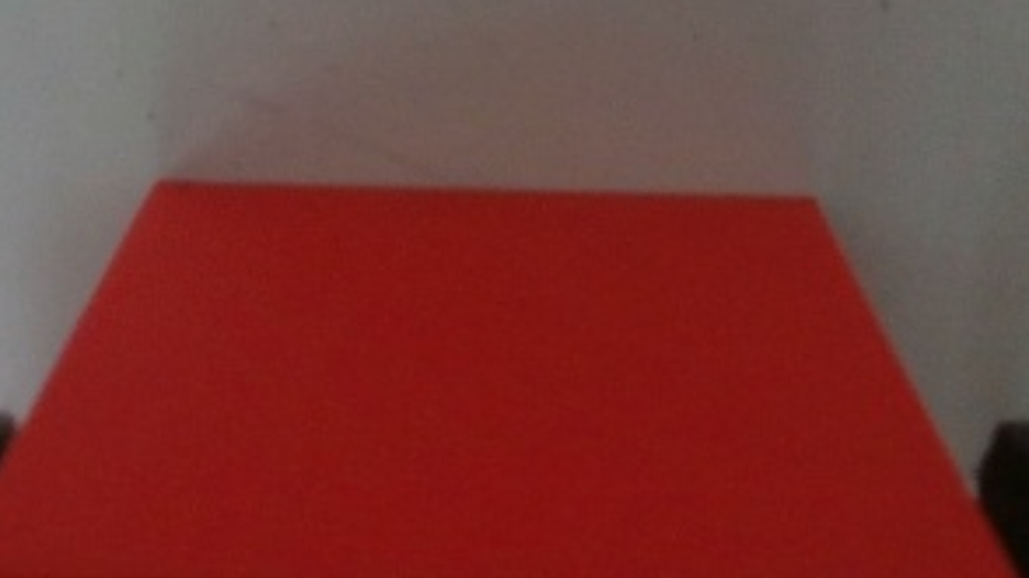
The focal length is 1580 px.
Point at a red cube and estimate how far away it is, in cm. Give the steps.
Pixel: (477, 471)
Edges: (5, 464), (950, 464)
Apparent size = 950 - 5 = 945 px
Actual size: about 5.3 cm
Depth = focal length * actual size / apparent size = 1580 * 5.3 / 945 = 8.9 cm
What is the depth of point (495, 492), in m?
0.085
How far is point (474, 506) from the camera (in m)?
0.084
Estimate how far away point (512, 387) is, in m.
0.094
